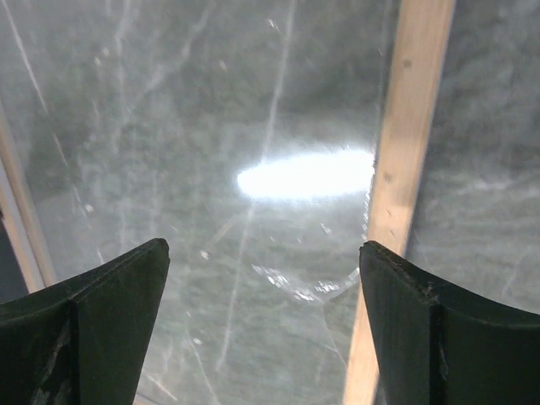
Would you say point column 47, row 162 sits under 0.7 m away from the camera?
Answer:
Yes.
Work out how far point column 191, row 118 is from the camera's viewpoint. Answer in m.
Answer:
About 0.223 m.
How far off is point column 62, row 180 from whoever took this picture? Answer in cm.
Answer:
About 30.4 cm.
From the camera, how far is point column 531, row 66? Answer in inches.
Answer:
About 5.6 in.
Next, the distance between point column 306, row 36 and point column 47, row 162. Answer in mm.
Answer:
About 241 mm.
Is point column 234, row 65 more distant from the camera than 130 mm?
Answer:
Yes.
